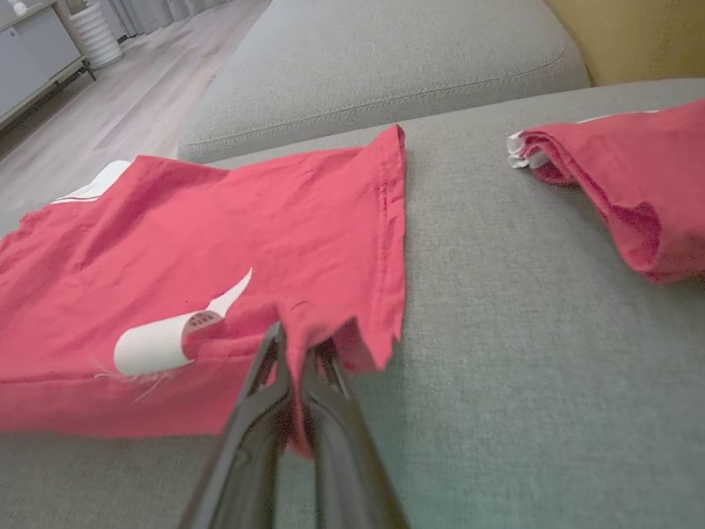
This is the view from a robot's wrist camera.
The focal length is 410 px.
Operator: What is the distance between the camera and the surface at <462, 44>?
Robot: Close to 525mm.
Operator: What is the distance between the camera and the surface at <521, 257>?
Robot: Close to 228mm.
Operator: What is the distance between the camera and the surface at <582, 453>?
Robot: Close to 157mm.
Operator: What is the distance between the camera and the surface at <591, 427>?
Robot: Close to 163mm.
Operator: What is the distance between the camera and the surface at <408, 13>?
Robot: Close to 622mm.
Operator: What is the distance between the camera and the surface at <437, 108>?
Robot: Close to 506mm.
